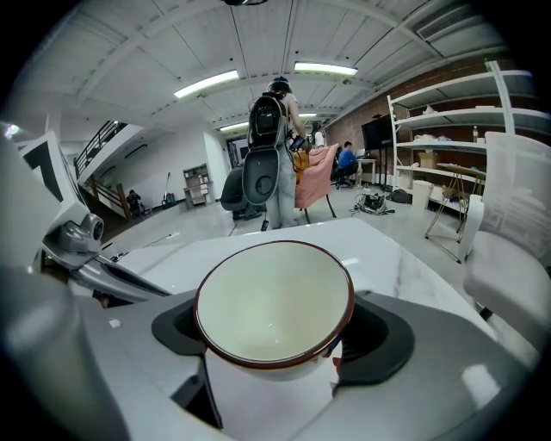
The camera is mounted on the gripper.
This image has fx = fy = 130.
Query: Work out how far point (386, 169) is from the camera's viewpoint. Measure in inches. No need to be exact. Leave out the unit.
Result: 93
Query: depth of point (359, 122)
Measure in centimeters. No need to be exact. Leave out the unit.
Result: 302
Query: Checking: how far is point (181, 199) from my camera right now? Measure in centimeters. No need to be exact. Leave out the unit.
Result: 389
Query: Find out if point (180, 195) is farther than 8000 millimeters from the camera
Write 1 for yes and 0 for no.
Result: 0
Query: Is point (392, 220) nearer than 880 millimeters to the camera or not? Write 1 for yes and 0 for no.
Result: 0
